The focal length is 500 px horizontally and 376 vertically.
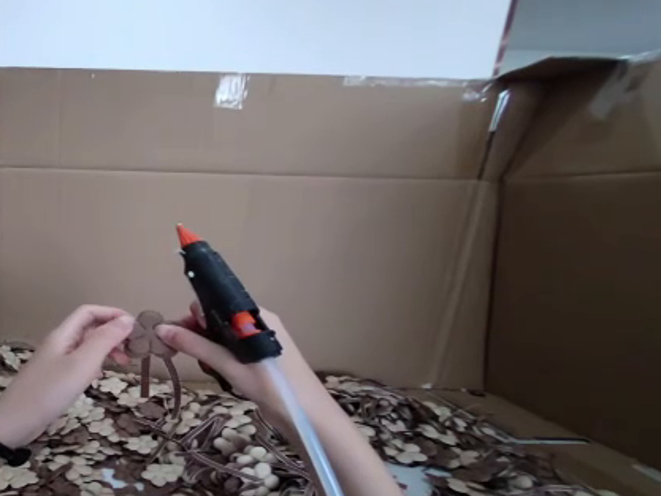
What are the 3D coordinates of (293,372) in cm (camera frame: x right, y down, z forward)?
(-1.9, 9.6, 30.7)

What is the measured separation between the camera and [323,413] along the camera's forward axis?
0.986 feet

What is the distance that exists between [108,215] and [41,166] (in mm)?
136

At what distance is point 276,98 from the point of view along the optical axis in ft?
2.499

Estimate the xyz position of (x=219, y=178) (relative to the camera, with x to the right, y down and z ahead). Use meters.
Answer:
(-0.153, -0.138, 0.752)

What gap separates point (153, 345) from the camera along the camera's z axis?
0.309 m

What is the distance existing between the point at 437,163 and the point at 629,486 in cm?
55.6

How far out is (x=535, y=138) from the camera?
89.2cm

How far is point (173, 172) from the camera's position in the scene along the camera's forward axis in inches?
28.39

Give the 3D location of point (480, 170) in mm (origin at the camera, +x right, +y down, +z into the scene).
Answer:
(188, -143, 911)

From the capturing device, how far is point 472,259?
94.7 cm

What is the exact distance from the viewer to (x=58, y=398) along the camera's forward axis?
0.242m

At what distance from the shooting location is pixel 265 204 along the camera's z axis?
0.787 metres

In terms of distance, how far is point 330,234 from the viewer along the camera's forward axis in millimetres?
838

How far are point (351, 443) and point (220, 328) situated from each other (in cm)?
10.9
